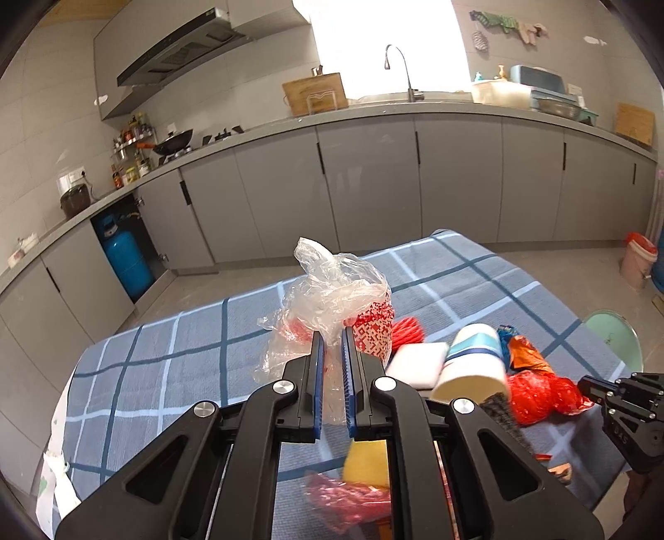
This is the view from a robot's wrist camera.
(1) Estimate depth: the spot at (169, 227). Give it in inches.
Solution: 56.3
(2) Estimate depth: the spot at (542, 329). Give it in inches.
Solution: 9.9
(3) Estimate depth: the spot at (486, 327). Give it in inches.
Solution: 8.5
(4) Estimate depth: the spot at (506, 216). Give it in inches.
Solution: 41.8
